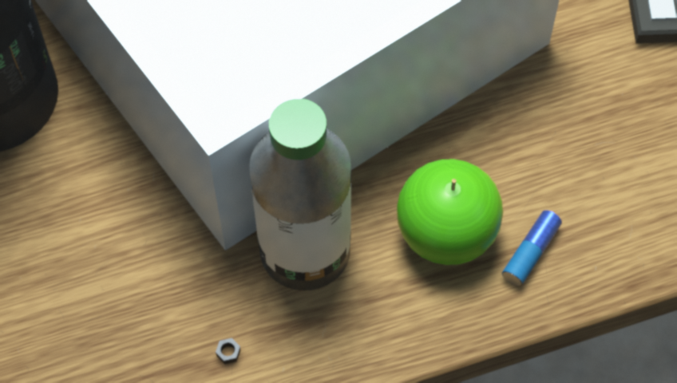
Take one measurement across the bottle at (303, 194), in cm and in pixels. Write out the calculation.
Physical size ≈ 5.5 cm
Edges: (252, 194), (350, 194)
Size in pixels = 350 - 252 = 98 px
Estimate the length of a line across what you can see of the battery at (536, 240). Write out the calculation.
Physical size ≈ 5.2 cm
Edges: (509, 281), (554, 214)
Size in pixels = √((554 - 509)² + (281 - 214)²) = 81 px
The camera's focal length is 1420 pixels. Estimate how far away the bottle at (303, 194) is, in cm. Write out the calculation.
Depth = focal length × physical size / size in pixels = 1420 × 5.5 / 98 = 79.7 cm
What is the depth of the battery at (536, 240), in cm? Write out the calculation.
Depth = focal length × physical size / size in pixels = 1420 × 5.2 / 81 = 91.2 cm
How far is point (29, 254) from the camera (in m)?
0.88
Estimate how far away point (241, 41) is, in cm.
94.4
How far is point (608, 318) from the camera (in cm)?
85.5
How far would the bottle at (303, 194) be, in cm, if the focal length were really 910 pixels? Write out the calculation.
Depth = focal length × physical size / size in pixels = 910 × 5.5 / 98 = 51.1 cm
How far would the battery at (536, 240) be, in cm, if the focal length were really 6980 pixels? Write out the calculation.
Depth = focal length × physical size / size in pixels = 6980 × 5.2 / 81 = 448.1 cm
